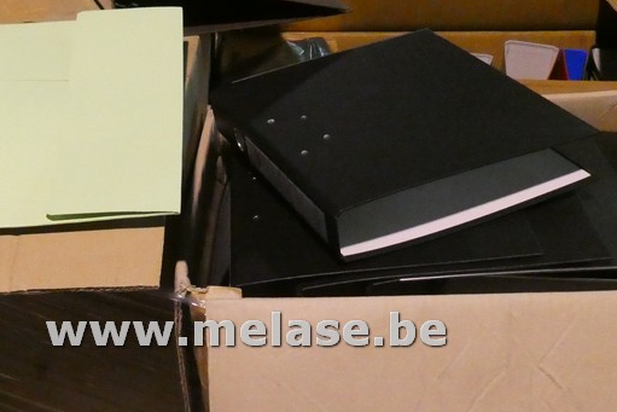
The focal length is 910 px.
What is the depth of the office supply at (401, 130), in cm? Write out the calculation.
Endpoints: (213, 95), (589, 173)
Actual span ≈ 40.8 cm
Apparent span = sqrt((589 - 213)^2 + (173 - 95)^2) = 384 px
Depth = focal length * actual span / apparent span = 910 * 40.8 / 384 = 96.7 cm
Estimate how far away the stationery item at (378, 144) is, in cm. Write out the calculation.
Endpoints: (212, 98), (588, 175)
Actual span ≈ 40.8 cm
Apparent span = sqrt((588 - 212)^2 + (175 - 98)^2) = 384 px
Depth = focal length * actual span / apparent span = 910 * 40.8 / 384 = 96.7 cm
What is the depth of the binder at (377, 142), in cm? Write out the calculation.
Endpoints: (213, 98), (589, 175)
Actual span ≈ 40.8 cm
Apparent span = sqrt((589 - 213)^2 + (175 - 98)^2) = 384 px
Depth = focal length * actual span / apparent span = 910 * 40.8 / 384 = 96.7 cm
